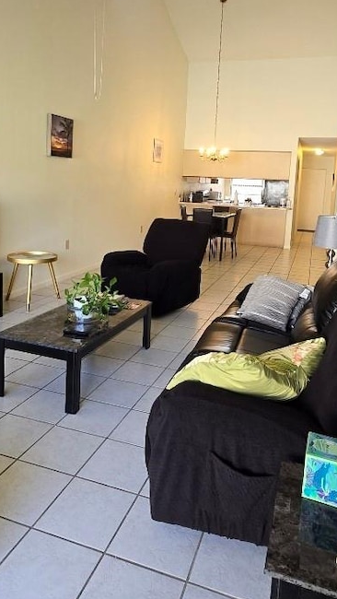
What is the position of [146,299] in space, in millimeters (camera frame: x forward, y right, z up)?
(4269, -207, 36)

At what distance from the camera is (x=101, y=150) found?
5.91 m

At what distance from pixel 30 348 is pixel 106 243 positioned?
4042mm

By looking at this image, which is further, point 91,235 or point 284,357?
point 91,235

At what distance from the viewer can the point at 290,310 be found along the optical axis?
3156 mm

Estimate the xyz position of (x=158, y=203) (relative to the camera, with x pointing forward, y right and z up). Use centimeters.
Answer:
(833, -19, 191)

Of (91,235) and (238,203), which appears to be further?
(238,203)

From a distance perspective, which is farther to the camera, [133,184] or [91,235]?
[133,184]

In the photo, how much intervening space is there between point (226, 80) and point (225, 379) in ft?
28.2

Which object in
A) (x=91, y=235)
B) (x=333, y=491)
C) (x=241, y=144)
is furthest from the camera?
(x=241, y=144)

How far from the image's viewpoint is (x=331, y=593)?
1.04 m

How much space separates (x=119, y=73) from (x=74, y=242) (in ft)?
8.70

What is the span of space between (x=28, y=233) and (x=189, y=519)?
12.3 ft

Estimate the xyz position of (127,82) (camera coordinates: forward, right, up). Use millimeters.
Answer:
(6302, -640, 3354)

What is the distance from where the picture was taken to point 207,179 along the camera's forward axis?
9606mm

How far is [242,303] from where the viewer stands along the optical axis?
11.3 ft

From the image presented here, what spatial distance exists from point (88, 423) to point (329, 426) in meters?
1.41

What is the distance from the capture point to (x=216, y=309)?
4.81 metres

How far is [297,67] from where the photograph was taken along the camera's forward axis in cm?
804

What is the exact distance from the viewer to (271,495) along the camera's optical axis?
1608mm

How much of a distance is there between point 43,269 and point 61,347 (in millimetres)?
2908

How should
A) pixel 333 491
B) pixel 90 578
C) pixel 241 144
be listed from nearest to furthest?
pixel 333 491 < pixel 90 578 < pixel 241 144

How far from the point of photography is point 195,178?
9.68 meters
